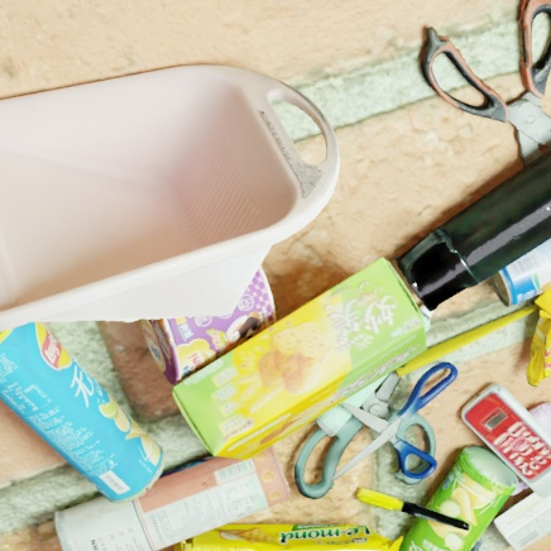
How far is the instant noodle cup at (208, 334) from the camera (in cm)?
97.5
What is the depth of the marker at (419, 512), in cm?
121.2
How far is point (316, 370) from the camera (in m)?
0.979
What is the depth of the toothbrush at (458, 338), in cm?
114.9
